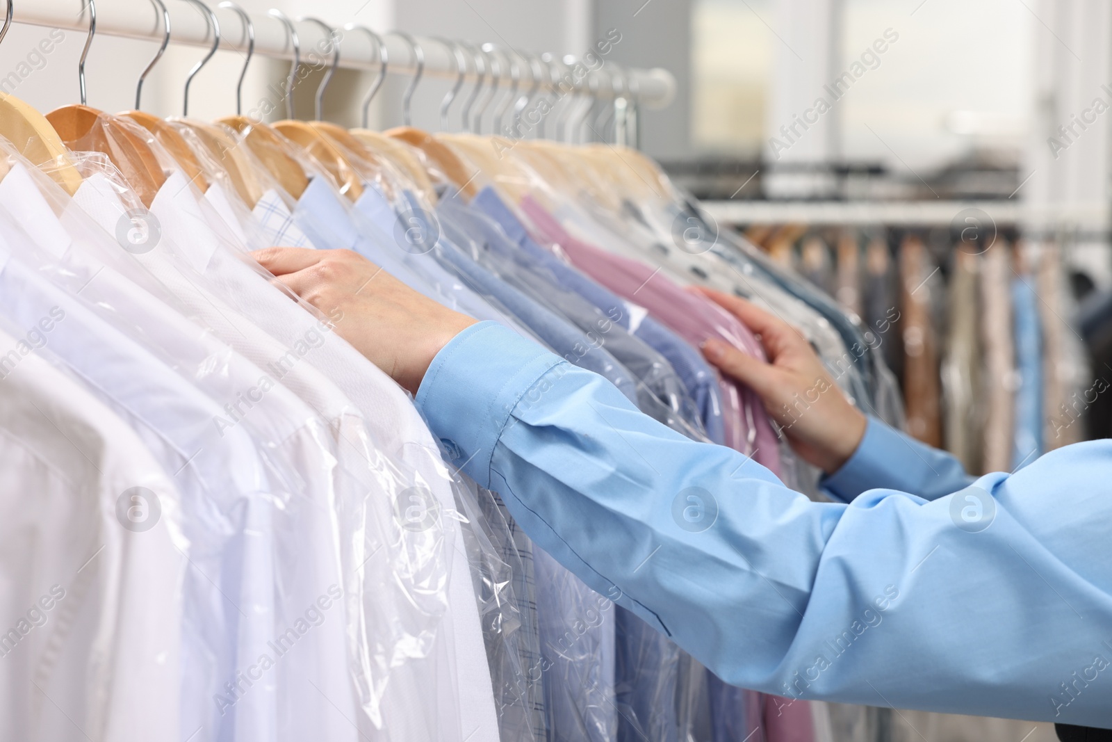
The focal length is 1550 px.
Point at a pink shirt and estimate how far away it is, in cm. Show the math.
Pixel: (680, 322)
Edge pixels: (528, 197), (780, 473)
Size in pixels = √((780 − 528)² + (473 − 197)²) = 374 px
Physical size ≈ 34.4 cm
Distance from the camera = focal length × physical size / size in pixels = 1550 × 34.4 / 374 = 142.6 cm
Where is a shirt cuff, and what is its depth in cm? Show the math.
Pixel: (479, 391)
Edge pixels: (446, 456), (509, 329)
Size in pixels = √((509 − 446)² + (456 − 329)²) = 142 px
Physical size ≈ 9.9 cm
Distance from the camera = focal length × physical size / size in pixels = 1550 × 9.9 / 142 = 108.1 cm
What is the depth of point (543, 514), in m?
1.088
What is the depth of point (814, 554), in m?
1.073
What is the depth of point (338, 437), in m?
1.002
